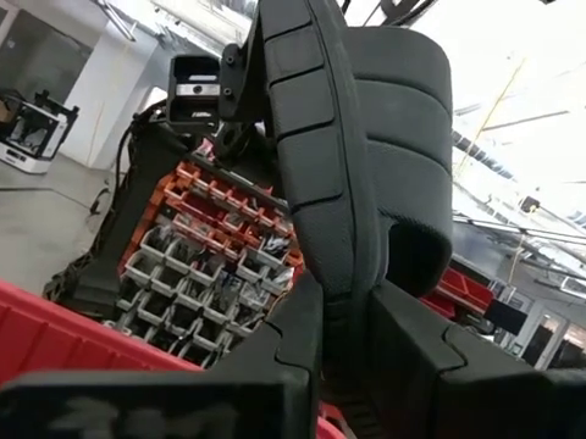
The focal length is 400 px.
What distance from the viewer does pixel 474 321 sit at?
15.668 feet

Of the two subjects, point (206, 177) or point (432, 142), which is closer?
point (432, 142)

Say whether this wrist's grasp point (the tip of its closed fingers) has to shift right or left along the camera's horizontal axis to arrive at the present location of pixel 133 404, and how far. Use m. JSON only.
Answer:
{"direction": "left", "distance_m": 0.028}

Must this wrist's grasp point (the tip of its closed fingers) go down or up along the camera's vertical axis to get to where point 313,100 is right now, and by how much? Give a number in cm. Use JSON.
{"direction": "up", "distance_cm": 5.1}

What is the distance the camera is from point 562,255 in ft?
17.040

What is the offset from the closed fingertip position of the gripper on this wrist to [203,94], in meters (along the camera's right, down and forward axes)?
(-0.075, -0.104, 0.161)

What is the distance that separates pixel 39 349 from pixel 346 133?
0.393 metres

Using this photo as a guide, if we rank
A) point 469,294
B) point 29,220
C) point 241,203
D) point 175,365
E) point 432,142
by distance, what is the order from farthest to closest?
1. point 469,294
2. point 29,220
3. point 241,203
4. point 175,365
5. point 432,142

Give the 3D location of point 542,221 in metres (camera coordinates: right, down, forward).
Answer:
(3.270, 0.023, 5.015)

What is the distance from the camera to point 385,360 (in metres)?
0.082

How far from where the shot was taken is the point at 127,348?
38.3 cm

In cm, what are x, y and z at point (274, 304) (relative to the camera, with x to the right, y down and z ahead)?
(-11.0, 50.2, 233.5)

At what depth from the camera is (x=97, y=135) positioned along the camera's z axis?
5507 mm

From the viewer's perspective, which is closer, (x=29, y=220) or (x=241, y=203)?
(x=241, y=203)

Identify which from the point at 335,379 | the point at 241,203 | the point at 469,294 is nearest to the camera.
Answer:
the point at 335,379

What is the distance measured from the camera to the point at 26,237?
3.297 m

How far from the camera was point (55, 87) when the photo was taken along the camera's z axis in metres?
5.262

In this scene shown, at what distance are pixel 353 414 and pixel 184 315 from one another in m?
2.358

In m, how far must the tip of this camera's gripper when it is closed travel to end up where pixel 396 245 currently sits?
0.028

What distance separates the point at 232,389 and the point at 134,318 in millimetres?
2503

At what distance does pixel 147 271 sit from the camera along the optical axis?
231.7 cm

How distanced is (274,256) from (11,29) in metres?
5.136

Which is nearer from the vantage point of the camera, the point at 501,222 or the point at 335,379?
the point at 335,379

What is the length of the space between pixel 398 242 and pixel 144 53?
245.62 inches

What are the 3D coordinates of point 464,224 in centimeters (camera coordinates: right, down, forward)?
(234.5, 7.4, 529.1)

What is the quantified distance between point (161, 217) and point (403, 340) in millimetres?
2498

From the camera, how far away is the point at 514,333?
173.69 inches
